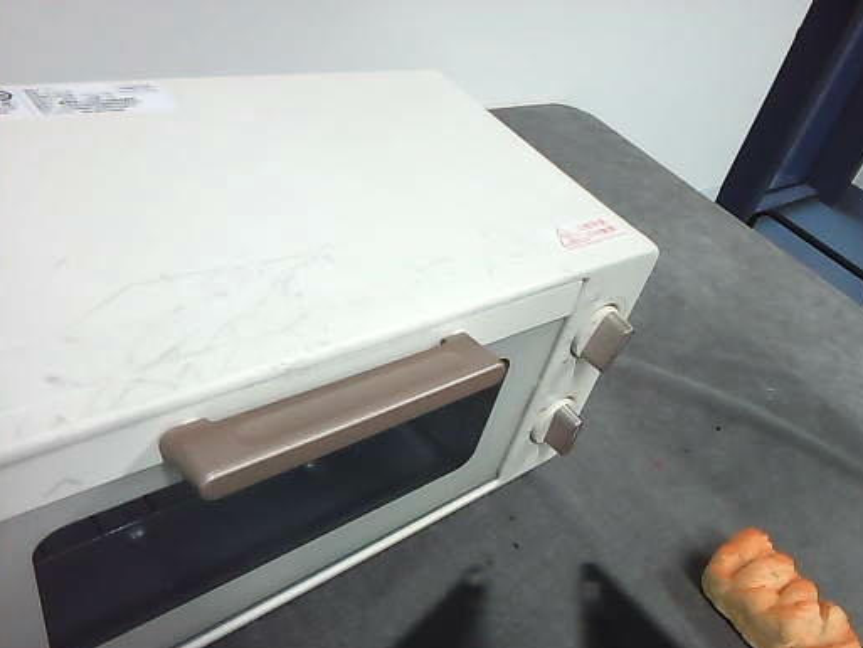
**How far forward until the jaws are level with the bread at 801,635?
(A) 28 centimeters
(B) 48 centimeters
(C) 17 centimeters
(D) 10 centimeters**
(A) 28 centimeters

**sideways + vertical offset from gripper axis to the bread at 801,635
(A) right 16 centimeters / up 22 centimeters
(B) left 16 centimeters / up 22 centimeters
(C) left 16 centimeters / down 22 centimeters
(D) right 16 centimeters / down 22 centimeters**
(D) right 16 centimeters / down 22 centimeters

